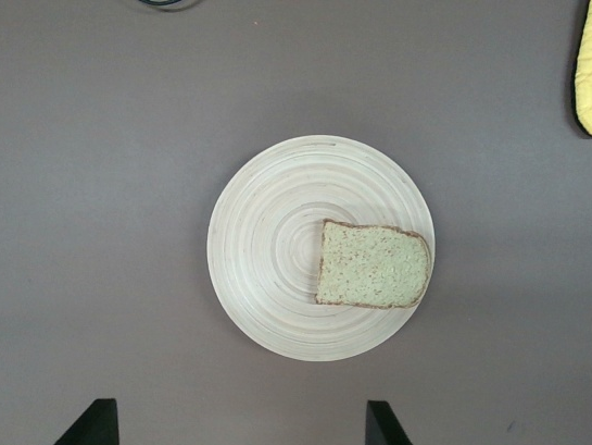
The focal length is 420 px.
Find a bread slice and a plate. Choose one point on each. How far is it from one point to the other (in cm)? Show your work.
Bread slice: at (375, 266), depth ~ 56.0 cm
Plate: at (306, 180), depth ~ 56.8 cm
Gap across the image ~ 14.7 cm
Depth gap = 56.8 - 56.0 = 0.8 cm
Total distance = sqrt(gap across the image**2 + depth gap**2) = sqrt(14.7**2 + 0.8**2) = 14.7 cm
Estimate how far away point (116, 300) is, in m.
0.625
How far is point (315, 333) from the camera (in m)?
0.595
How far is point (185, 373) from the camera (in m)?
0.638
